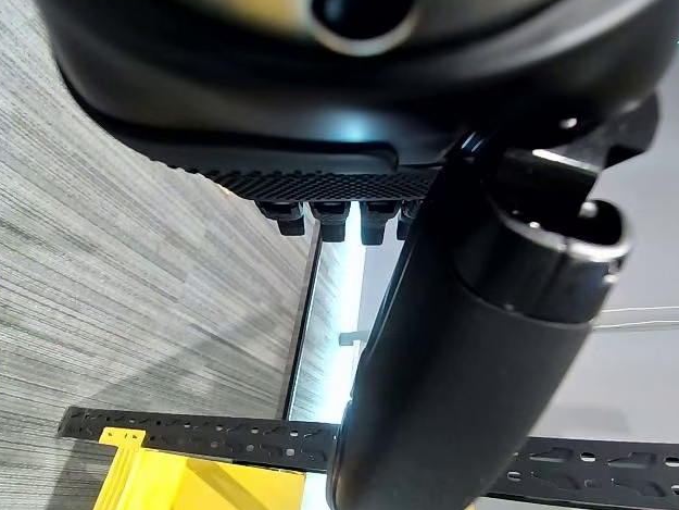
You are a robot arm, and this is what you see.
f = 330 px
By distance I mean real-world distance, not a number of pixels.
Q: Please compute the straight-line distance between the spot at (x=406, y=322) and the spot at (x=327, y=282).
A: about 117.9 cm
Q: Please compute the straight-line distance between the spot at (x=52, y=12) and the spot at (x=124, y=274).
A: about 68.6 cm
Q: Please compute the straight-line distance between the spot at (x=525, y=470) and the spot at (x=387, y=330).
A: about 31.1 cm
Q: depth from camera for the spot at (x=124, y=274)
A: about 62.6 cm
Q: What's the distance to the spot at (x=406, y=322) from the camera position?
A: about 6.4 cm
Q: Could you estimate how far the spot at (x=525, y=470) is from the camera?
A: about 27.3 cm
